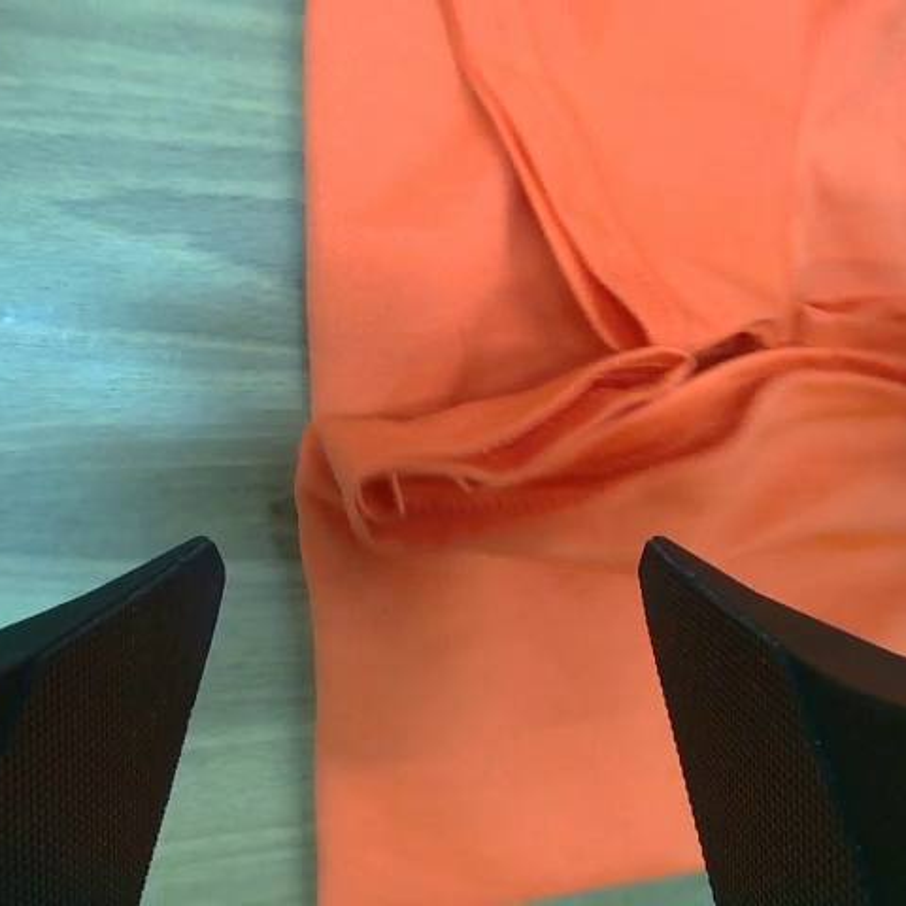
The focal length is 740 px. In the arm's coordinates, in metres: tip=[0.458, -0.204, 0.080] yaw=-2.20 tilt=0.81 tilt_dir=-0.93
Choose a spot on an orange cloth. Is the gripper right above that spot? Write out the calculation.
Orange cloth: pixel (661, 263)
Spot straight below the gripper: (391, 524)
Error right in the image ≈ 0.073 m
Error up in the image ≈ 0.065 m
Image right, in the arm's axes = (cos(yaw), sin(yaw)) = (cos(-2.20), sin(-2.20)) = (-0.589, -0.808)
Image up, in the arm's axes = (-sin(yaw), cos(yaw)) = (0.808, -0.589)
Move = error right × image right + error up × image up = 0.073 × (-0.589, -0.808) + 0.065 × (0.808, -0.589) = (0.010, -0.097) m
Target = tip + move = (0.458, -0.204) + (0.010, -0.097) = (0.468, -0.301) m
Length of the move = √(0.010² + (-0.097)²) = 0.098 m
Lined up (within 0.02 m)? 0.098 ≥ 0.02, so no
